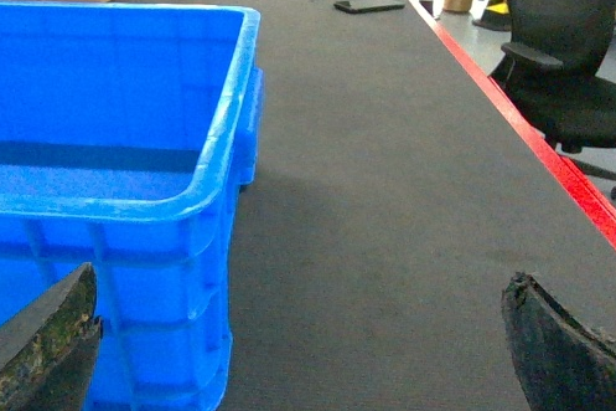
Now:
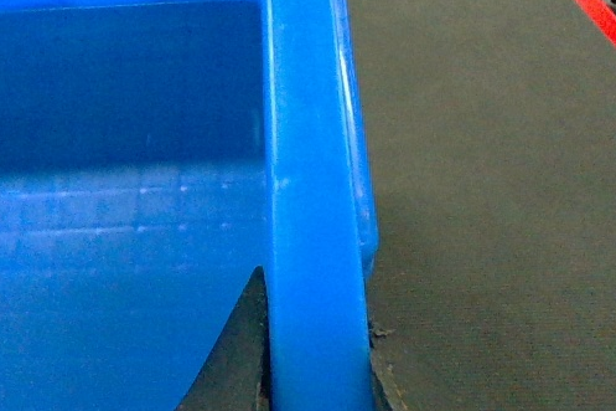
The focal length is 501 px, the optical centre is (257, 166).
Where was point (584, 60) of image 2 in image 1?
[486, 129]
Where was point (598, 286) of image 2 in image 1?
[459, 249]
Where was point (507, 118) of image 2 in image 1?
[417, 154]
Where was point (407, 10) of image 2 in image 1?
[356, 88]
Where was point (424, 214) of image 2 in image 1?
[337, 199]
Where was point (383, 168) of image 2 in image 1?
[313, 171]
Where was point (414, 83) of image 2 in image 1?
[350, 128]
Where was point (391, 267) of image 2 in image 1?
[303, 225]
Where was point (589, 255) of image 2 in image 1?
[458, 232]
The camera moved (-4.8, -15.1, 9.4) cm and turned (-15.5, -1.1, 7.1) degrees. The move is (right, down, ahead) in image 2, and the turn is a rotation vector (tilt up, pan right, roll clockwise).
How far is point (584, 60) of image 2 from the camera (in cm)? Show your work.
In image 1: (486, 129)
Lens distortion: small
With the camera's turn undone = (486, 129) rotated by (15.5, 1.1, -7.1) degrees = (498, -46)
Disparity in y = -46 - 60 = -106 px
Pixels from centre = -46 - 166 = -212 px
Depth = (focal length * move down - pixels from centre * move ahead) / disparity = (501 * (-15.1) - (-212) * 9.4) / (-106) = (-7565.1 - (-1992.8)) / (-106) = -5572.3 / (-106) = 52.6 cm
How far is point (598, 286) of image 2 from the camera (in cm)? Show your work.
In image 1: (459, 249)
Lens distortion: small
With the camera's turn undone = (459, 249) rotated by (15.5, 1.1, -7.1) degrees = (470, 87)
Disparity in y = 87 - 286 = -199 px
Pixels from centre = 87 - 166 = -79 px
Depth = (focal length * move down - pixels from centre * move ahead) / disparity = (501 * (-15.1) - (-79) * 9.4) / (-199) = (-7565.1 - (-742.6)) / (-199) = -6822.5 / (-199) = 34.3 cm
